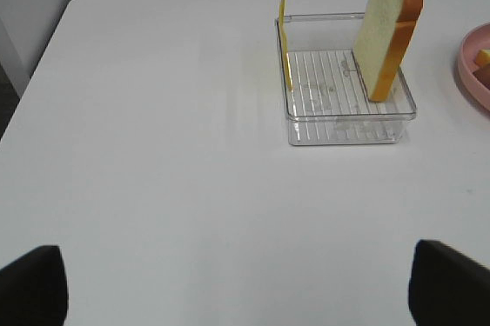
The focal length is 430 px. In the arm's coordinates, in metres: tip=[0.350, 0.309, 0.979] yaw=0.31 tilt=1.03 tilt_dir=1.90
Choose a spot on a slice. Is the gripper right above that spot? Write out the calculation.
Slice: at (394, 4)
Spot straight below the gripper: below the image
Offset right in the image ~ 0.161 m
Offset up in the image ~ 0.355 m
Image right, in the arm's axes = (cos(yaw), sin(yaw)) = (cos(0.31), sin(0.31)) = (0.952, 0.305)
Image up, in the arm's axes = (-sin(yaw), cos(yaw)) = (-0.305, 0.952)
Move = offset right * image right + offset up * image up = 0.161 * (0.952, 0.305) + 0.355 * (-0.305, 0.952) = (0.045, 0.387) m
New position = tip + move = (0.350, 0.309) + (0.045, 0.387) = (0.395, 0.696) m
Distance to move = sqrt(0.045**2 + 0.387**2) = 0.390 m
Lined up (within 0.02 m)? 0.390 >= 0.02, so no
